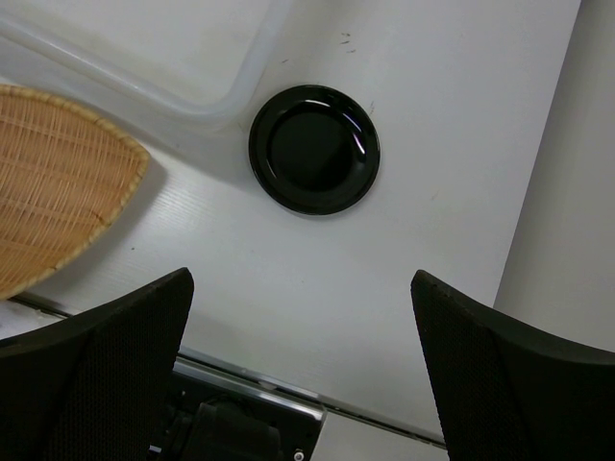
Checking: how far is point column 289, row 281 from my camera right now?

Around 41.9cm

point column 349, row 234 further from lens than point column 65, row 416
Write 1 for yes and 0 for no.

1

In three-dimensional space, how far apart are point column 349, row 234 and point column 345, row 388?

Around 17.3cm

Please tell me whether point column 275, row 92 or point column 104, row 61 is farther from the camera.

Point column 275, row 92

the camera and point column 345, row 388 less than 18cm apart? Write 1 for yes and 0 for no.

0

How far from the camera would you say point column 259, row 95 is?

Around 43.1cm

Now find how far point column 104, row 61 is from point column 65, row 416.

Around 28.9cm

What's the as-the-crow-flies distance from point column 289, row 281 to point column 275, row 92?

Around 21.7cm

